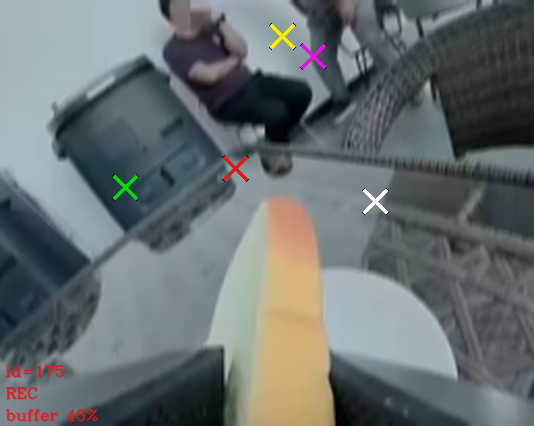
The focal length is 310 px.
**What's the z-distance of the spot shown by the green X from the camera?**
Approximately 4.1 feet.

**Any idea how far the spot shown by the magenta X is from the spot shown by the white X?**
Approximately 7.0 feet.

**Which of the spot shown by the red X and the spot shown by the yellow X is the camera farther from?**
The spot shown by the yellow X.

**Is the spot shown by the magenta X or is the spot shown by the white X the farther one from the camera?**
The spot shown by the magenta X.

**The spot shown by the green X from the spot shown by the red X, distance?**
Approximately 3.0 feet.

